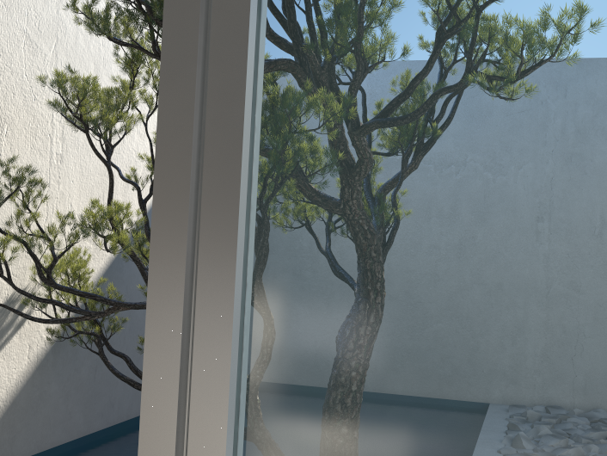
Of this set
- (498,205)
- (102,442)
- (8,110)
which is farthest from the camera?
(102,442)

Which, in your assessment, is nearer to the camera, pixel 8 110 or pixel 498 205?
pixel 498 205

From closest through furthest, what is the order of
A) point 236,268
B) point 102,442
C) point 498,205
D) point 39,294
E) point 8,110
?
1. point 498,205
2. point 236,268
3. point 8,110
4. point 39,294
5. point 102,442

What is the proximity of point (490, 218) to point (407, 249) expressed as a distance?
37 mm

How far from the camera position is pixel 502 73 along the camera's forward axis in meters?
0.32

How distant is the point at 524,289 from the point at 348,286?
0.07 m

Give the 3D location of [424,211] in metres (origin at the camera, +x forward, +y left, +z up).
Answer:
(0.32, -0.05, 0.01)

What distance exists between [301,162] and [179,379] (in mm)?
111

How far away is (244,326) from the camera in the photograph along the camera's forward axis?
1.13ft

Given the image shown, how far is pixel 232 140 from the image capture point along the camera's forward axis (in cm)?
34

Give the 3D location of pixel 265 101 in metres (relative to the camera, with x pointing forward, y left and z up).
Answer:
(0.35, 0.02, 0.06)

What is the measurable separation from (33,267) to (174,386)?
339cm

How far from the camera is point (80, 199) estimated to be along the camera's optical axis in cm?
426

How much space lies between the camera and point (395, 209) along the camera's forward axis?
1.07ft

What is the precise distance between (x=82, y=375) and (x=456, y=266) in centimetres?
430

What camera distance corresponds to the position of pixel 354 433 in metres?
0.33

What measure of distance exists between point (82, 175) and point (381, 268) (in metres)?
4.15

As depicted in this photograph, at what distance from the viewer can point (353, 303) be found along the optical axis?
1.08 feet

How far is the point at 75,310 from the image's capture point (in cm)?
308

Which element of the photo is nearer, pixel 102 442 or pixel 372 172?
pixel 372 172

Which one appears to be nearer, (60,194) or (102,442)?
(60,194)

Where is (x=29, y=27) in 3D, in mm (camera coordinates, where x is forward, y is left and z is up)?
(3809, 1334, 975)

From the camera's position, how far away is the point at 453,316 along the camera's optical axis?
32 cm
